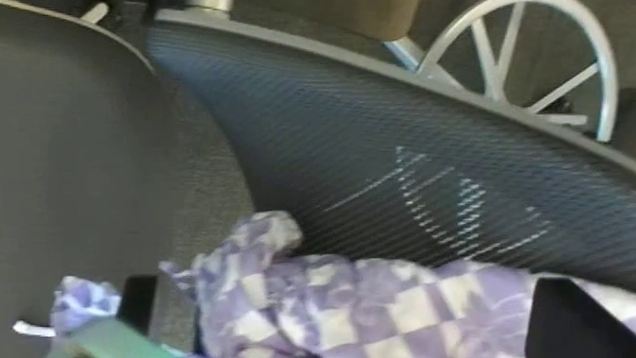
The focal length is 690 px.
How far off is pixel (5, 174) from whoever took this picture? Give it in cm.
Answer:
50.5 centimetres
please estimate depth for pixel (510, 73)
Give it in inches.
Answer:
61.0 inches
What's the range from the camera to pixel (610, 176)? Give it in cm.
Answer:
22.9 centimetres
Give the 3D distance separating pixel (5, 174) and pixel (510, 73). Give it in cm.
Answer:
124.2 centimetres
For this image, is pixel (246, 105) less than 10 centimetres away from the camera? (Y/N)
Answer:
N
